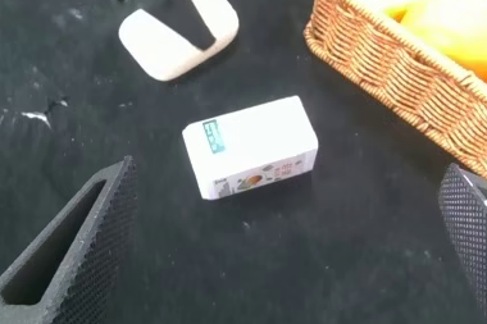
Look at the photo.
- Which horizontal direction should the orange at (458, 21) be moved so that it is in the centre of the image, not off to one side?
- left
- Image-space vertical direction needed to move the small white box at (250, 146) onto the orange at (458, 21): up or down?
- up
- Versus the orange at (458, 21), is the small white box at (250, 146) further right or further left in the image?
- left
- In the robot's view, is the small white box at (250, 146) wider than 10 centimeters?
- no
